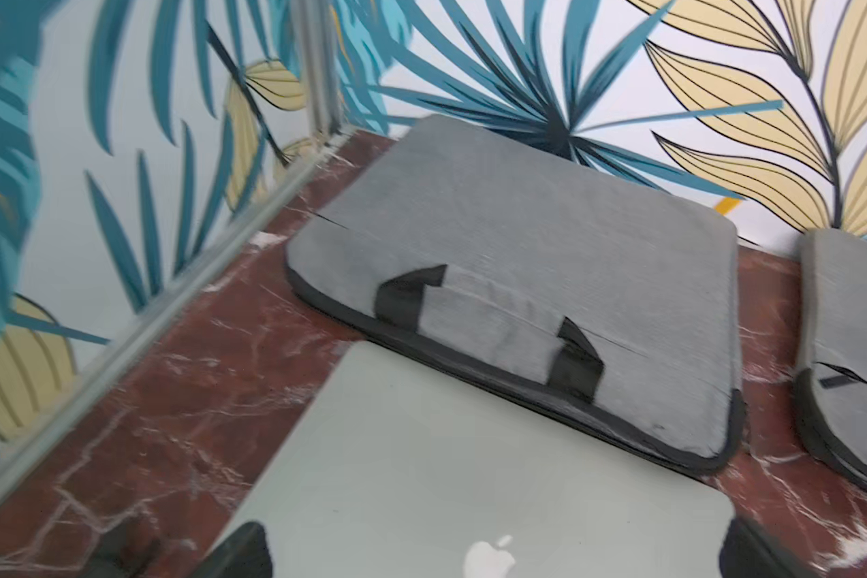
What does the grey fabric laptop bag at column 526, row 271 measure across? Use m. 0.394m
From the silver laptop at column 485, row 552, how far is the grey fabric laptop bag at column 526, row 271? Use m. 0.218m
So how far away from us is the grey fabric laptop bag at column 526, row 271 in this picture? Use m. 0.422m
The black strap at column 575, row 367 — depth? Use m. 0.348m
